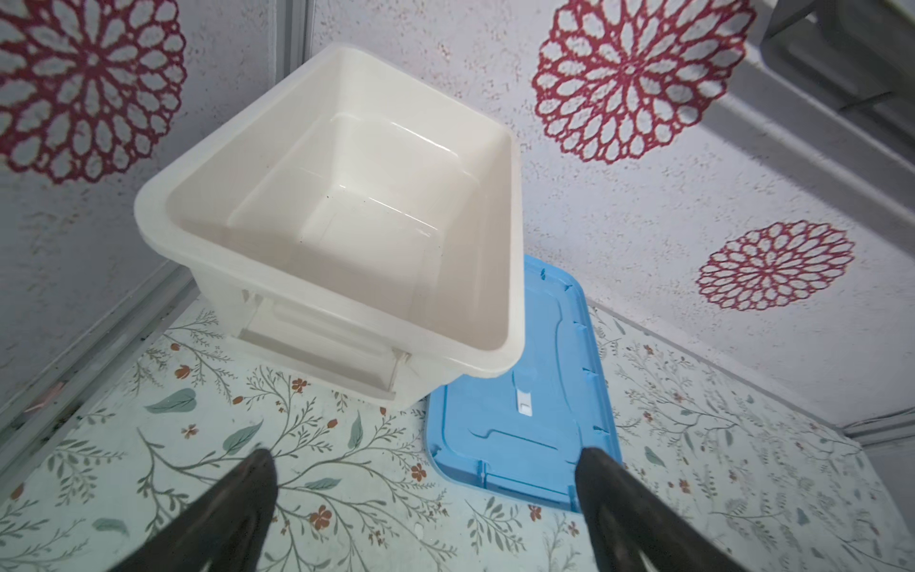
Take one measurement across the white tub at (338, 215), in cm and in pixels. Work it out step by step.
Actual span ~ 25.2 cm
Opposite edges: (261, 97), (468, 373)
Span in the image = sqrt((468 - 261)**2 + (373 - 97)**2) = 345 px
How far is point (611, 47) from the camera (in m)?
0.357
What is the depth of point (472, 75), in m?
0.409
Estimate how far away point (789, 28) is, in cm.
24.6
